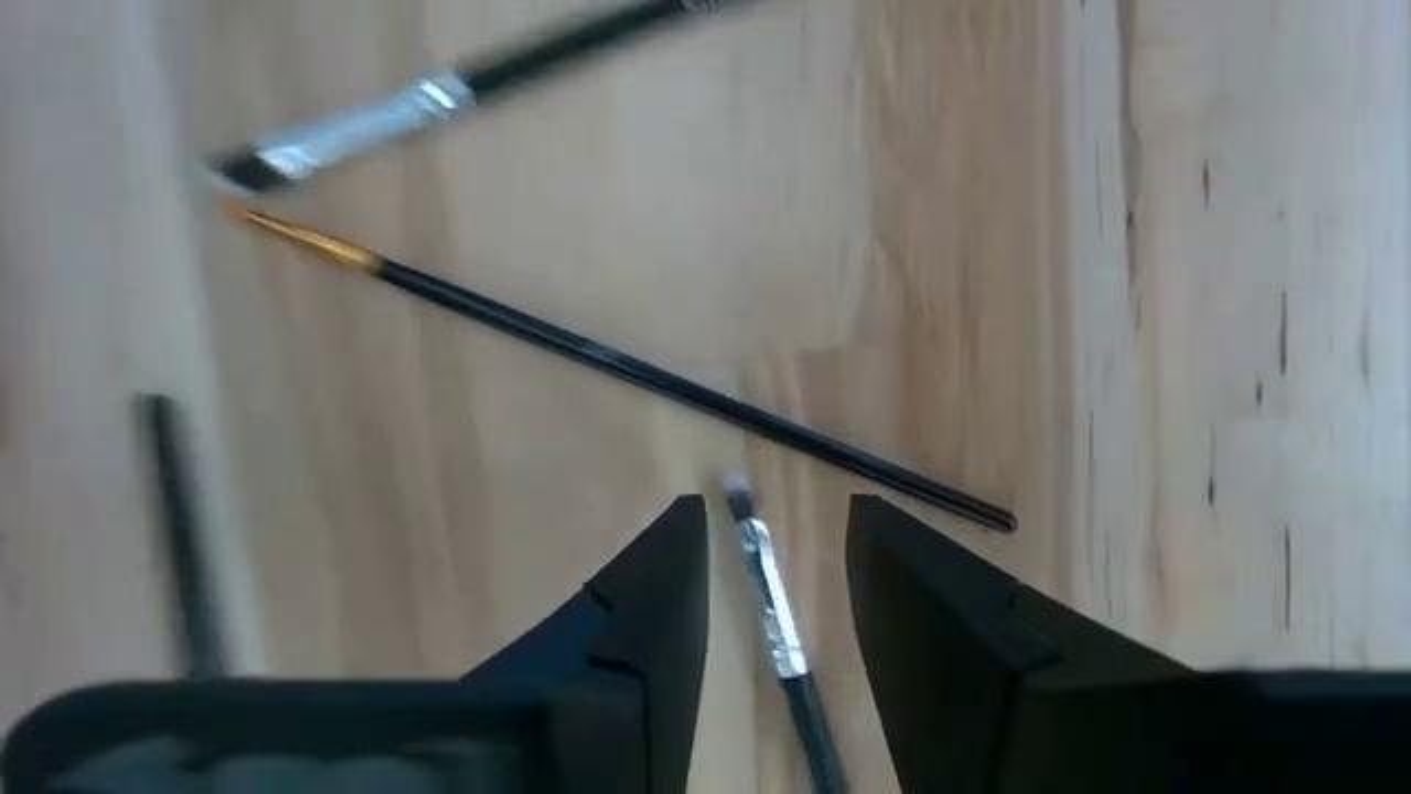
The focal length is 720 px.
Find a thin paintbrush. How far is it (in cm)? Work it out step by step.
Location: (516, 323)
Edge pixels: (229, 208), (1015, 524)
Size in the image = √((1015 − 229)² + (524 − 208)²) = 847 px
True size ≈ 16.1 cm
Depth = focal length × true size ÷ size in the image = 720 × 16.1 ÷ 847 = 13.7 cm
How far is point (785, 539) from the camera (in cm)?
13.5
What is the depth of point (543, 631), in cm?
6.4
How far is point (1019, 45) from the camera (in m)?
0.123
